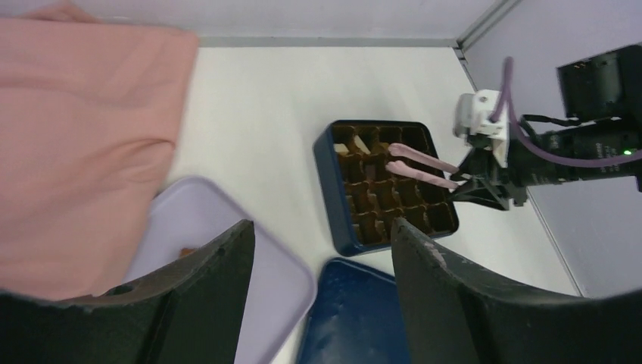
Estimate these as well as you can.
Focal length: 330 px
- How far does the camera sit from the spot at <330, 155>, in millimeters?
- Around 440 millimeters.
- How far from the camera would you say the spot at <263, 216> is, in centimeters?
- I'd say 42.6 centimeters.
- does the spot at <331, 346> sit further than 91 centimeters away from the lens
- no
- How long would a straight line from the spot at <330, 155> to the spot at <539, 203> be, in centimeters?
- They're about 52.1 centimeters apart.
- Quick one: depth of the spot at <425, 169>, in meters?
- I'd say 0.460 meters.
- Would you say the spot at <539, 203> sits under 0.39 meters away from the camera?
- no
